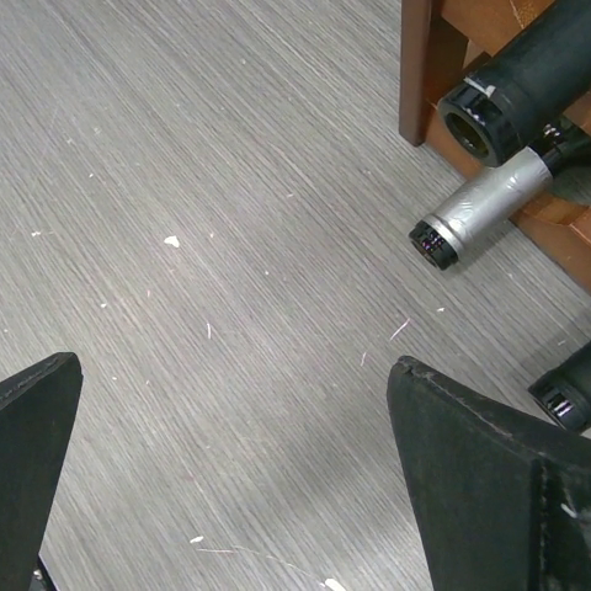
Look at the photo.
If the black cap near column 440, row 253 and the wine bottle near column 589, row 33 swapped places, would the black cap near column 440, row 253 look bigger to the camera afterward?
Answer: yes
Which direction of camera yaw, left or right, would take the wine bottle near column 589, row 33 farther from the middle of the image?
Answer: left
Which side edge of the frame is the black cap near column 440, row 253 farthest from: left or right?
Answer: left
Which side should I shove the wine bottle near column 589, row 33 from, left or right, so it slides out of the frame across the closer side edge?
Answer: left
